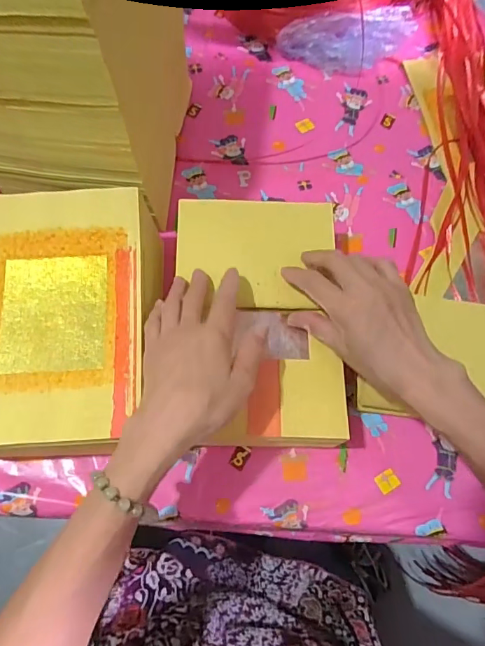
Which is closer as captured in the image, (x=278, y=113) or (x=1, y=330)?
(x=1, y=330)

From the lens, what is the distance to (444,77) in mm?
608

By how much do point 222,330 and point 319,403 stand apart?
11.5 centimetres

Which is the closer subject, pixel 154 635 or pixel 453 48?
pixel 154 635

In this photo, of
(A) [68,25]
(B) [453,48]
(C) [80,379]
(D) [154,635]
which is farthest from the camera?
(B) [453,48]

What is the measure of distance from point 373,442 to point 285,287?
17.8 cm

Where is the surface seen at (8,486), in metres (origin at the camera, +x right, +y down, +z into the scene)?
(-0.214, 0.151, 0.408)

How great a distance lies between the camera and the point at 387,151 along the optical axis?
585 mm

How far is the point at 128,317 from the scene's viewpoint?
1.299ft

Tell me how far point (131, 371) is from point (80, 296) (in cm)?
8.6

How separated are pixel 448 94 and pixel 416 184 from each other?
0.145 metres

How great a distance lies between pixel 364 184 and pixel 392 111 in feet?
0.409

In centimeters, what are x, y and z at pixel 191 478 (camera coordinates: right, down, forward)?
(-4.9, 14.8, 42.8)

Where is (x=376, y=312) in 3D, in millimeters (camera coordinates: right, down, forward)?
(104, -8, 358)

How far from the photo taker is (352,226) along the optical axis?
0.539 metres

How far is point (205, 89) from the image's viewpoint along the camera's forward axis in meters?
0.598

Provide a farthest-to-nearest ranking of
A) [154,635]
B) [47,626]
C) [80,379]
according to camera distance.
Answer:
[154,635] → [80,379] → [47,626]

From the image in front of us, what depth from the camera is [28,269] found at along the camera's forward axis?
1.325ft

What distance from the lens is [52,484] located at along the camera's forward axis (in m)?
0.410

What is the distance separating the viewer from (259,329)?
1.209ft

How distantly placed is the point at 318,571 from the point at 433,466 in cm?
20.7

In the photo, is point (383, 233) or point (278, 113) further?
point (278, 113)

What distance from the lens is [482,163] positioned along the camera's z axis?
0.556m
